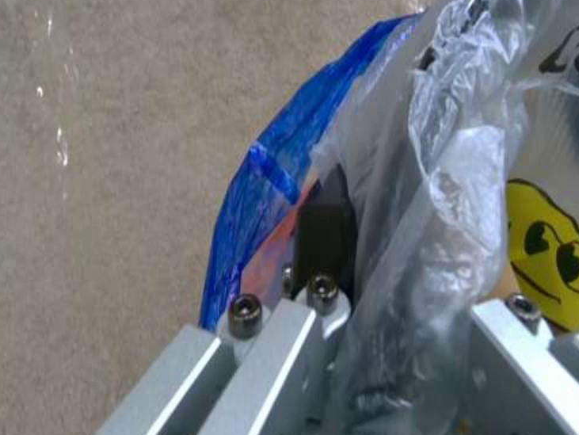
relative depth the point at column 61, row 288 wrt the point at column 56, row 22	-6 centimetres
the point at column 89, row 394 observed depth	36 centimetres
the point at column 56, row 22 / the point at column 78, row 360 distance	28 centimetres
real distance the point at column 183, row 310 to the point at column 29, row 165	18 centimetres
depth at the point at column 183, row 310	40 centimetres
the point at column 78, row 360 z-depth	37 centimetres
